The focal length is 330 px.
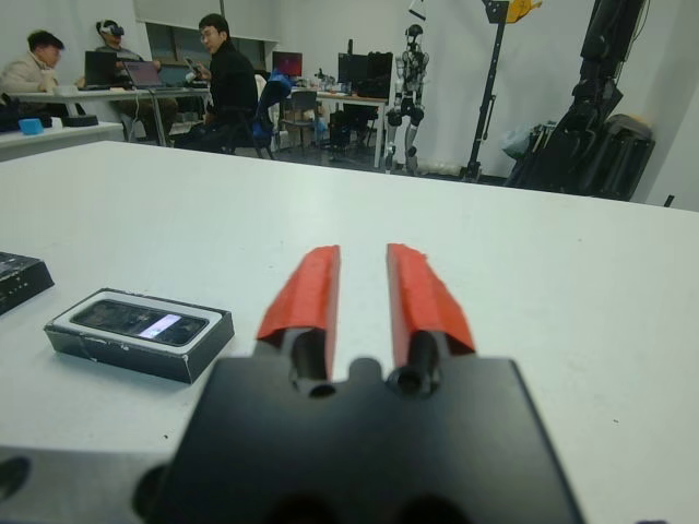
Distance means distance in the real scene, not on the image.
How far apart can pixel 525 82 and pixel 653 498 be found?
3502mm

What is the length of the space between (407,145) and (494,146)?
897mm

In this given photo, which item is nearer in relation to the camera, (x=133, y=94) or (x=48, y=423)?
(x=48, y=423)

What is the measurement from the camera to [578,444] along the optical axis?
0.179 meters

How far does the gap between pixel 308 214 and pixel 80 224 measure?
0.885 ft

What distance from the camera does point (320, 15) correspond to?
360.6 centimetres

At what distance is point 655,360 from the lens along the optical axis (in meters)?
0.241

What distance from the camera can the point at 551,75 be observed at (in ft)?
8.996

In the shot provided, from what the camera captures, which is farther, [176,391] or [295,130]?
[295,130]

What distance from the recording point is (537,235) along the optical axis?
43.4cm

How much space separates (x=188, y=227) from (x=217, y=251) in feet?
0.260

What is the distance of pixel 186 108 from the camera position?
333.2cm

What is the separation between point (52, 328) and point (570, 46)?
3.636 meters

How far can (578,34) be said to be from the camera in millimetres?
2552

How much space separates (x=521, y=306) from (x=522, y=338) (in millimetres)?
48

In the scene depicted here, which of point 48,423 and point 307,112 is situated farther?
point 307,112

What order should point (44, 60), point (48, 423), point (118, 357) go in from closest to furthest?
point (48, 423), point (118, 357), point (44, 60)

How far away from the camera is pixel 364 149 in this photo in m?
3.654

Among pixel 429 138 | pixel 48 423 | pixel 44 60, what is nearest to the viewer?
pixel 48 423

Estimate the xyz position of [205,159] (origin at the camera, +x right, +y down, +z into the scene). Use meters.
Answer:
(-0.317, -0.253, 0.669)

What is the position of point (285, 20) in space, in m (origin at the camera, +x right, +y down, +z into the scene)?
(-0.871, -3.066, 3.768)

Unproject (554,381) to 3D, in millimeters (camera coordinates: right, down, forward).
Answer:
(130, 66, 218)

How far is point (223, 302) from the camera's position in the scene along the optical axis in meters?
0.268
